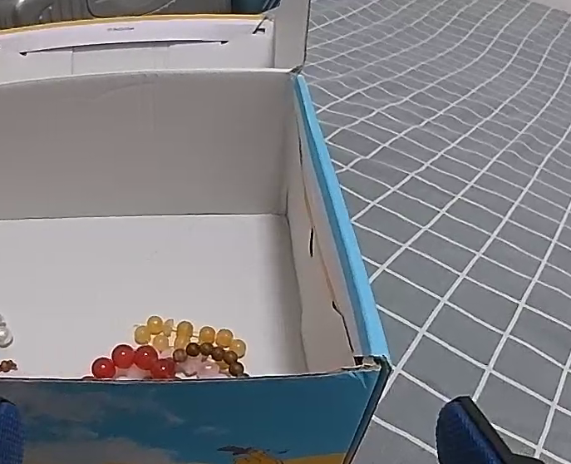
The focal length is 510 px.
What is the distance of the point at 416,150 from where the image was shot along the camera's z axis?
531mm

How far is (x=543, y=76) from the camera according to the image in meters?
0.77

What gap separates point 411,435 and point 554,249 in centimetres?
24.6

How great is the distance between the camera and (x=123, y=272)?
1.124ft

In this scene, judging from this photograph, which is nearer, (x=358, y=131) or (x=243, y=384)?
(x=243, y=384)

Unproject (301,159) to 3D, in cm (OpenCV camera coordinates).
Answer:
(1.0, -4.4, 30.8)

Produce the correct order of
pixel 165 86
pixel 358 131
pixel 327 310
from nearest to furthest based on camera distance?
pixel 327 310, pixel 165 86, pixel 358 131

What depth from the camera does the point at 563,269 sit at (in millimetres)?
386

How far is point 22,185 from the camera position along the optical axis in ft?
1.18

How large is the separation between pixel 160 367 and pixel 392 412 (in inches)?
5.16

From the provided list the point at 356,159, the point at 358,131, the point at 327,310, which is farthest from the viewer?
the point at 358,131

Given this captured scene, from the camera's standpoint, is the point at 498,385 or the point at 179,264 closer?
the point at 498,385

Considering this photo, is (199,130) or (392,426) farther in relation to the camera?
(199,130)

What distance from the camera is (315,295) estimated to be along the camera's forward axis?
272mm

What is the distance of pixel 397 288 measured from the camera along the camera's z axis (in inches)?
13.79

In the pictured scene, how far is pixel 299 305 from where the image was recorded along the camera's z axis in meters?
0.33

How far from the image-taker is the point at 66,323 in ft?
0.99

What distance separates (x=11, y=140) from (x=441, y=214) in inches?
13.95

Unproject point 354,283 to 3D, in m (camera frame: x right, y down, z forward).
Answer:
(0.025, 0.019, 0.187)

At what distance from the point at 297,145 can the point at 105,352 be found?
177 mm

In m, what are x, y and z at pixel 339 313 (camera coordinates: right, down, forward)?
(0.022, 0.033, 0.206)

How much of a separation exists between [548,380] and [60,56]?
0.56 m

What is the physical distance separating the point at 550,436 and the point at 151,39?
20.84 inches
